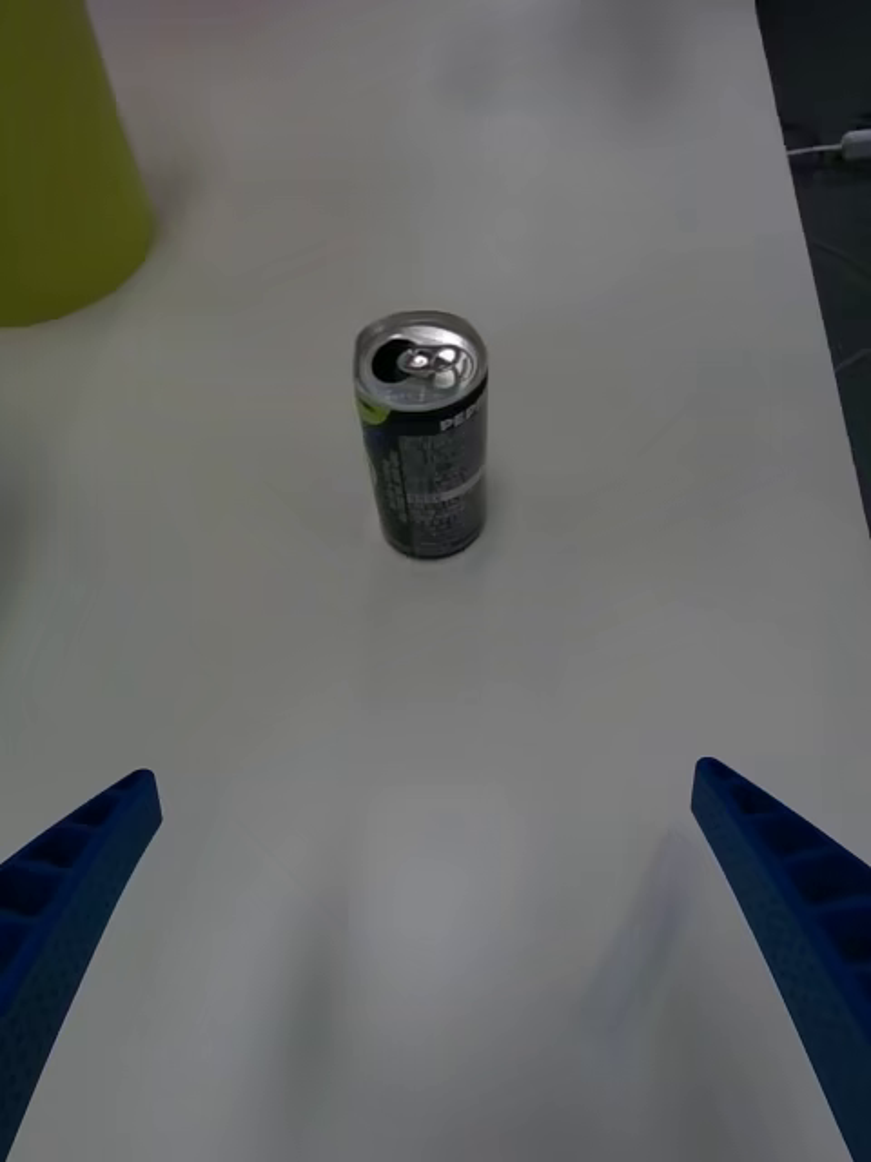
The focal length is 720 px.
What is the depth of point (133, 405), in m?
0.408
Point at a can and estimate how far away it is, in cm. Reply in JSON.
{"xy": [421, 396], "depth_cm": 25.9}
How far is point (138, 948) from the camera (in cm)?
26.6
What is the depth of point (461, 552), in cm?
34.5
